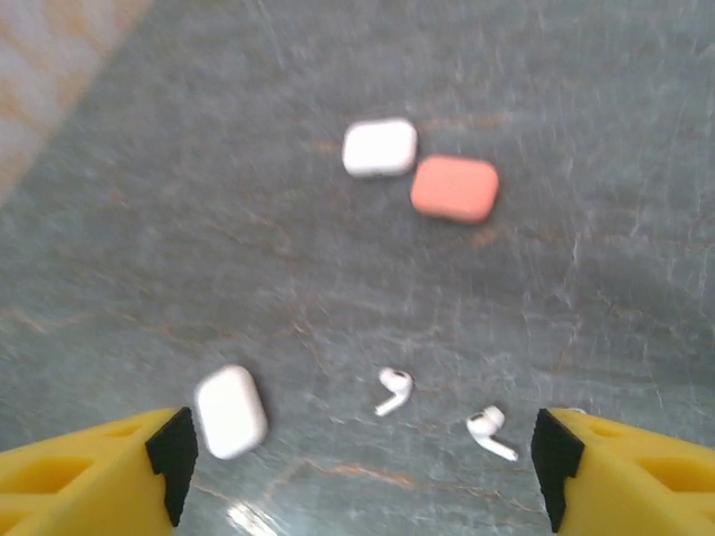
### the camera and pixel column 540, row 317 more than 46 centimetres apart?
No.

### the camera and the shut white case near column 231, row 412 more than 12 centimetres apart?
Yes.

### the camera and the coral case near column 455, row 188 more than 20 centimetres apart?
Yes.

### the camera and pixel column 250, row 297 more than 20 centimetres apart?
Yes.

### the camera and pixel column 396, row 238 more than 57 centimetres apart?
No.

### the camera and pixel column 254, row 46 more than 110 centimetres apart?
No.

